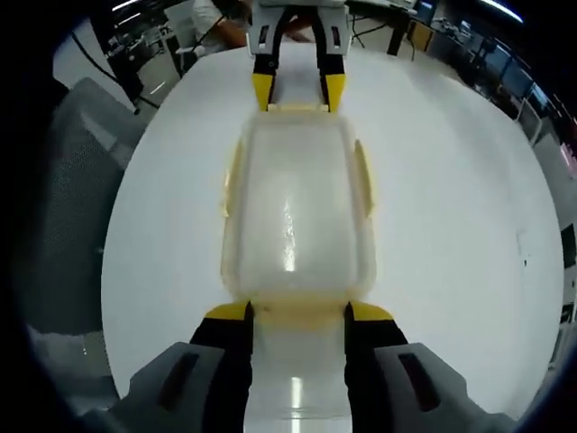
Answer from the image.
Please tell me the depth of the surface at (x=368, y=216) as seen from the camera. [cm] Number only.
14.6

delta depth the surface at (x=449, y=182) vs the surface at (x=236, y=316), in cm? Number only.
7.6

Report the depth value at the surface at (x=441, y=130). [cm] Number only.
19.1

